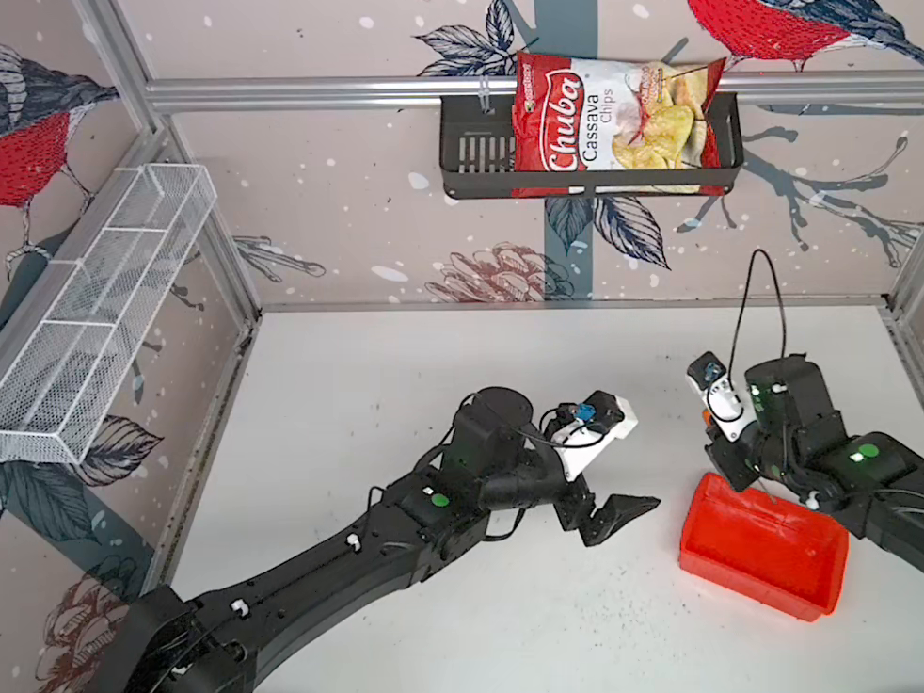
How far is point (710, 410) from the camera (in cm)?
70.9
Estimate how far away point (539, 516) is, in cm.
71.4
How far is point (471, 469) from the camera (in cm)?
60.9
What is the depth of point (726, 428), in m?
0.731
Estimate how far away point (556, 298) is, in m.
1.265
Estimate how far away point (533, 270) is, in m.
1.225
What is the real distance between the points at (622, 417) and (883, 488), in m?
0.225
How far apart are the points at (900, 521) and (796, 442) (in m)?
0.112
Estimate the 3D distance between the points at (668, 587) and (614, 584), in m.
0.070
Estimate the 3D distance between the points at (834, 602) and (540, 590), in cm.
36.4
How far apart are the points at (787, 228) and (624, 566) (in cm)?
64.1
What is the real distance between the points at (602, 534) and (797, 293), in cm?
77.3
